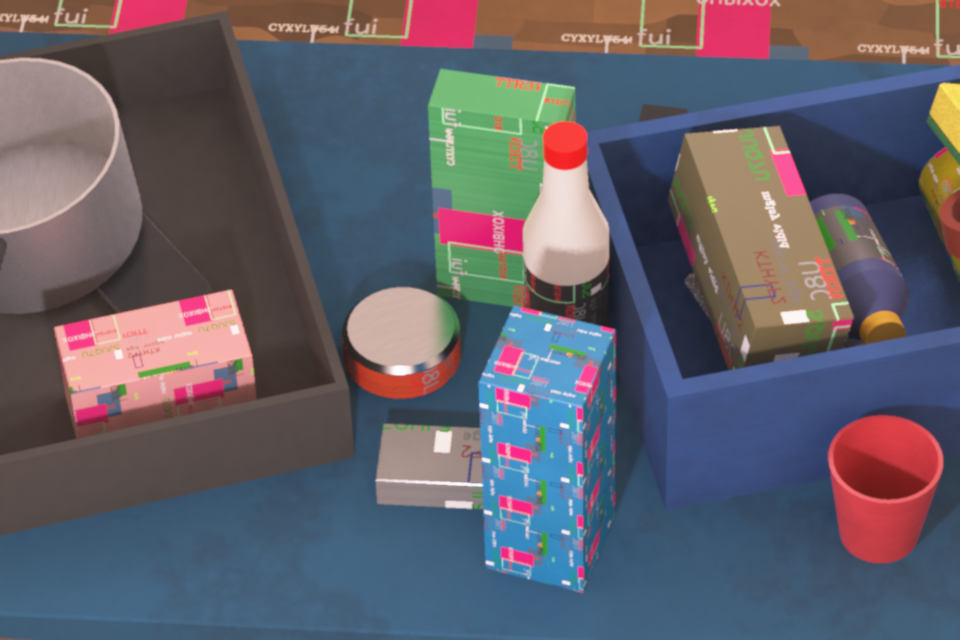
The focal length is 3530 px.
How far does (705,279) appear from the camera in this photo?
2.508 m

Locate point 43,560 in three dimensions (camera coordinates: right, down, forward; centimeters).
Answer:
(-30.3, 16.7, 245.4)

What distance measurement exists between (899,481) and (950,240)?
0.179 m

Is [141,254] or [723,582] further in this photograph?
[141,254]

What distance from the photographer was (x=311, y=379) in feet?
8.386

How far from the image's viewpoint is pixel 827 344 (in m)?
2.446

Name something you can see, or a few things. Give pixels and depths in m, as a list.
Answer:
- bottle [863,268]: 2.481 m

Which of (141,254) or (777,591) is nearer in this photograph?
(777,591)

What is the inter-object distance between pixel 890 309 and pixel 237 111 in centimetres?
55.6

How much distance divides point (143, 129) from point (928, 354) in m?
0.673

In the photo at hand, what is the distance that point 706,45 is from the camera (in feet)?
13.089

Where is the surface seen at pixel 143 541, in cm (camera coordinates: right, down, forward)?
(-23.5, 15.4, 246.3)

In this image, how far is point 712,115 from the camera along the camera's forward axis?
256.1 cm

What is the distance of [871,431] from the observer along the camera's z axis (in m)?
2.424

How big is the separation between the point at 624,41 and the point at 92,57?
1378 mm

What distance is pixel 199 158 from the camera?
2.710 meters

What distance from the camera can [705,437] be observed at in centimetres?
242.1
